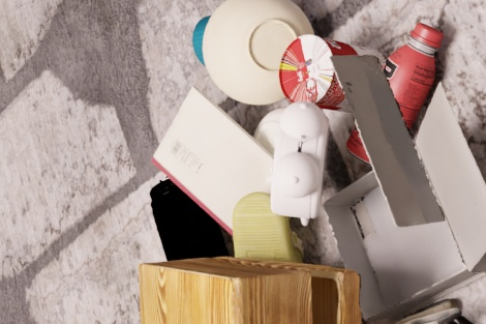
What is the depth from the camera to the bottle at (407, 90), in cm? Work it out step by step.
Opposite edges: (433, 27), (366, 162)
Actual size across the line of sight ≈ 18.1 cm
Size in pixels = √((433 - 366)² + (162 - 27)²) = 151 px
Focal length ≈ 950 px
Depth = focal length · actual size / size in pixels = 950 · 18.1 / 151 = 113.9 cm
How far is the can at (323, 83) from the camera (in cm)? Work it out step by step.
Opposite edges: (299, 36), (379, 57)
Actual size across the line of sight ≈ 10.1 cm
Size in pixels = √((379 - 299)² + (57 - 36)²) = 83 px
Depth = focal length · actual size / size in pixels = 950 · 10.1 / 83 = 115.6 cm
